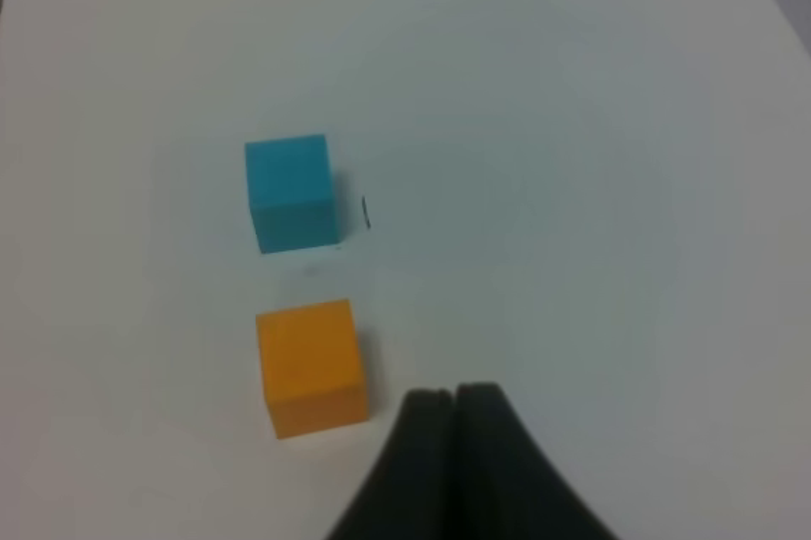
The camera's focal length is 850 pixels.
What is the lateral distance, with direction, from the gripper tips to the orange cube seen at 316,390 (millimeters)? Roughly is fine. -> Looks like 42 millimetres left.
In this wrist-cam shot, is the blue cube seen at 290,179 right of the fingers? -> Nope.
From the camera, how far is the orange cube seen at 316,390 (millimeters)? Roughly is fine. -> 344 millimetres, roughly.
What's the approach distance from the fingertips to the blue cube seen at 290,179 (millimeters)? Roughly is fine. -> About 285 millimetres, forward only.
